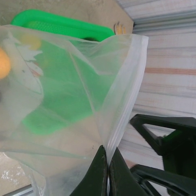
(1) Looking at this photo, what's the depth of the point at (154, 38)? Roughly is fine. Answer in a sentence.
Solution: The range from the camera to the point at (154, 38) is 0.84 m.
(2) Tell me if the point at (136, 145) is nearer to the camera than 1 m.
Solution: yes
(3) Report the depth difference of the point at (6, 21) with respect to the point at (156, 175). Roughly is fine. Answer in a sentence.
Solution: The depth gap between the point at (156, 175) and the farther point at (6, 21) is 0.23 m.
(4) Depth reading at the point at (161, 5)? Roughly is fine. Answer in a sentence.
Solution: The photo places the point at (161, 5) at a depth of 0.71 m.
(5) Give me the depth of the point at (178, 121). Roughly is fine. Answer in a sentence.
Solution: From where the picture was taken, the point at (178, 121) is about 0.18 m away.
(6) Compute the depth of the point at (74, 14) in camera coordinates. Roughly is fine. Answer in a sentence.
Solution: In this image, the depth of the point at (74, 14) is roughly 0.52 m.
